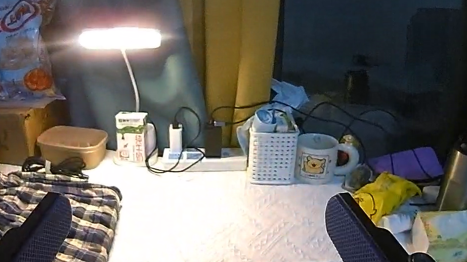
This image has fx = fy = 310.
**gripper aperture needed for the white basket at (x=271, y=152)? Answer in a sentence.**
I'd put it at 0.096 m.

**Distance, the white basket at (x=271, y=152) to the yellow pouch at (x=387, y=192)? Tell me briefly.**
Somewhere around 0.242 m.

